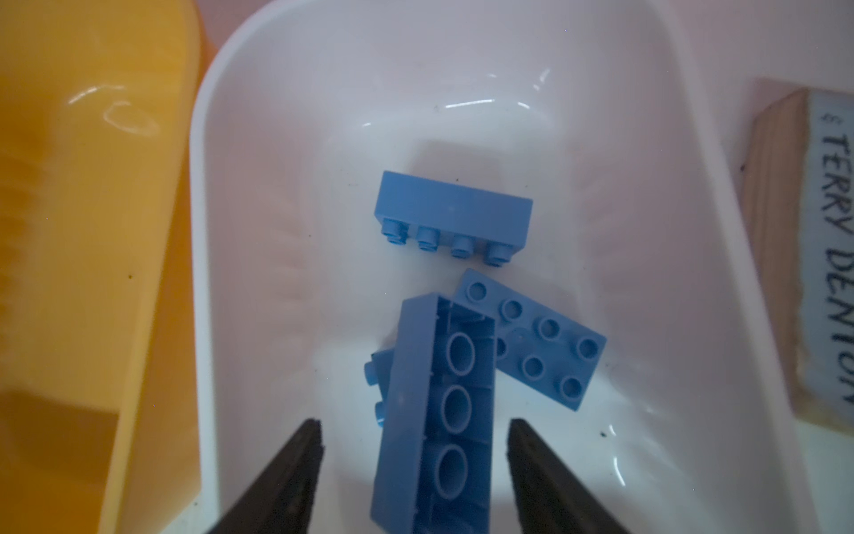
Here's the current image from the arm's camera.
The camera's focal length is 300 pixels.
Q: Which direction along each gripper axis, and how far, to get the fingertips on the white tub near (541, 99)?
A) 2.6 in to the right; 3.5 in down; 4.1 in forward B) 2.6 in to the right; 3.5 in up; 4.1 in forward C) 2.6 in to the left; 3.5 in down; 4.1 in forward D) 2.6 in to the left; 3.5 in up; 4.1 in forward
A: B
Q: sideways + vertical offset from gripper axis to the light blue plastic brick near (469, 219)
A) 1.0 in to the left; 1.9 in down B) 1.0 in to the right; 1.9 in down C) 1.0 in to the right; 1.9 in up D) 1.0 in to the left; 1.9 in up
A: C
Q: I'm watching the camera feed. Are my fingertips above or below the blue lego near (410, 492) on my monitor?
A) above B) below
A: A
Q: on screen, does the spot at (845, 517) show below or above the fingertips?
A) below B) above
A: A
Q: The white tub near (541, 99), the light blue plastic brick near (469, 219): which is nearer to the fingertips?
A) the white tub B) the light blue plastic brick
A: B
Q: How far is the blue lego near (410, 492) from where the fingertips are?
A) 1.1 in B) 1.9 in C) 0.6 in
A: C
